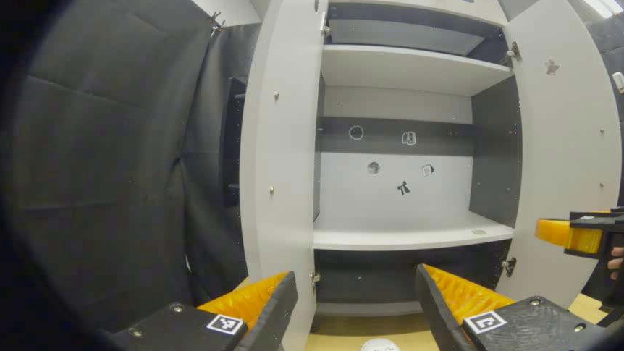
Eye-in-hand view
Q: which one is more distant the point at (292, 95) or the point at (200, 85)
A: the point at (200, 85)
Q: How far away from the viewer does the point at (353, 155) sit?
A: roughly 0.645 meters
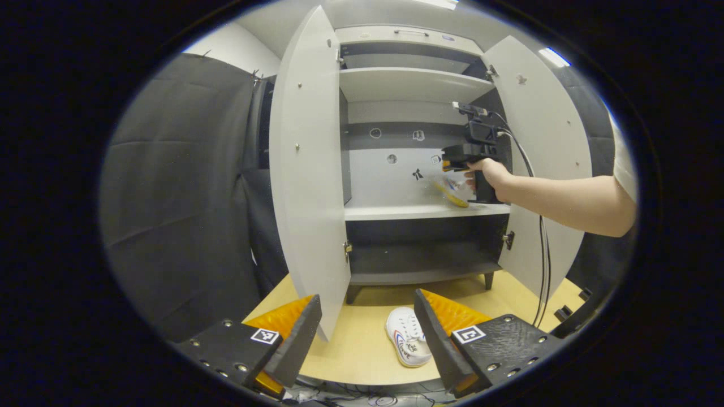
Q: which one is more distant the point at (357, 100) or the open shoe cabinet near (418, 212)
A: the point at (357, 100)
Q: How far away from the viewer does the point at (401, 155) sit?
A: roughly 0.618 meters
